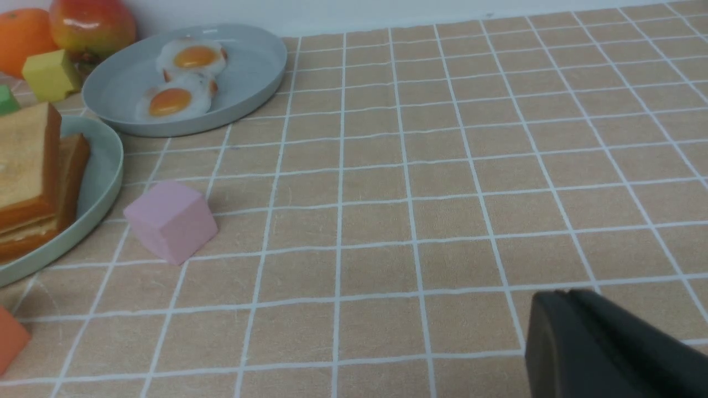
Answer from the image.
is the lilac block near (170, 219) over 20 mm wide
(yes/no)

yes

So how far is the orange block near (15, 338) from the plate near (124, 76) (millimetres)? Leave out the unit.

300

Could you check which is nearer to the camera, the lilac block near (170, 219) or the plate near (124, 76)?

lilac block

